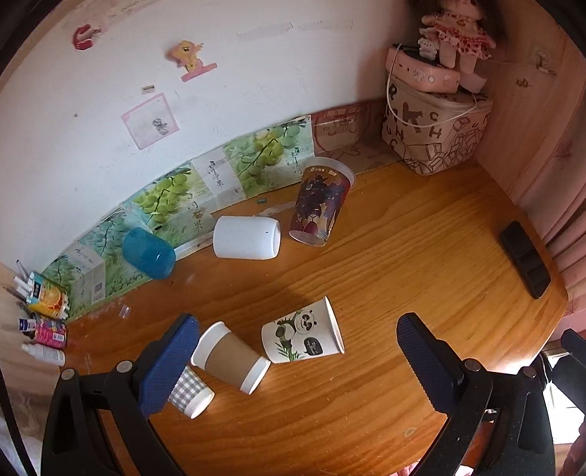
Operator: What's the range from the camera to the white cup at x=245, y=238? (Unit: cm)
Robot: It's roughly 32.7 centimetres from the lens.
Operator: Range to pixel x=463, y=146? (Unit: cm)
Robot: 35.5 centimetres, roughly.
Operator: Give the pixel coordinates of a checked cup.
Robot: x=190, y=390
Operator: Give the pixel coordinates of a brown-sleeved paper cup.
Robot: x=229, y=358
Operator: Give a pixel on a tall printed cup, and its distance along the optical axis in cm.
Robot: x=320, y=203, 31.9 centimetres
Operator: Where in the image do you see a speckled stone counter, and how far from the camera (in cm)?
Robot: I can't answer that: there isn't a speckled stone counter in the photo.
